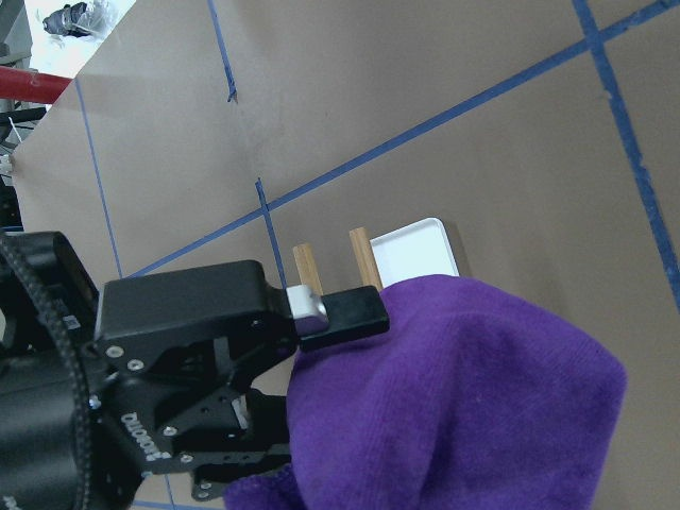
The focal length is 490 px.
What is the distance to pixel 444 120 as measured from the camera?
46.6cm

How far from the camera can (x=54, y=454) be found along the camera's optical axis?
0.615ft

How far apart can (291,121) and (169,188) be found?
0.911 feet

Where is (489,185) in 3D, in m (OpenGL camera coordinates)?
(0.134, 0.061, -0.444)

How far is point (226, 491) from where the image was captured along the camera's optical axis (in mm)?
167

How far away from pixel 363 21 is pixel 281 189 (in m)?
0.215

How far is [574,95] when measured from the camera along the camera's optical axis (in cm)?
39.3

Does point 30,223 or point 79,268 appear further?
point 30,223

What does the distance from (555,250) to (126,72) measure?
72.8 cm

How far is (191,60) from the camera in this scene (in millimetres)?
699

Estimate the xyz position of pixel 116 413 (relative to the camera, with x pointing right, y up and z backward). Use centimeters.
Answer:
(-9.1, -6.5, -19.8)

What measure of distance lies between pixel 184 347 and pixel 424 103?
0.369 m

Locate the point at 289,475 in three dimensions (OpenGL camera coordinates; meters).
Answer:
(-0.018, -0.077, -0.170)

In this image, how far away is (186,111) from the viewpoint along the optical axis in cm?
71.8

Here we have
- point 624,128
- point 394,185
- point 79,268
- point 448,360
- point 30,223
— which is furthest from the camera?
point 30,223

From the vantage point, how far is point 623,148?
375 mm

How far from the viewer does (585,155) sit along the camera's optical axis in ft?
1.285

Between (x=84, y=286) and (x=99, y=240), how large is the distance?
766 mm

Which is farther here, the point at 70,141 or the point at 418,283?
the point at 70,141

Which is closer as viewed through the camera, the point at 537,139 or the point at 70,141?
the point at 537,139

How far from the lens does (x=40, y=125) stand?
41.22 inches

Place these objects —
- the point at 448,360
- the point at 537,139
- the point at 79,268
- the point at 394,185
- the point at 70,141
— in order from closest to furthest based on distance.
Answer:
the point at 448,360 < the point at 79,268 < the point at 537,139 < the point at 394,185 < the point at 70,141

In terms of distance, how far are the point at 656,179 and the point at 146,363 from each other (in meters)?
0.368
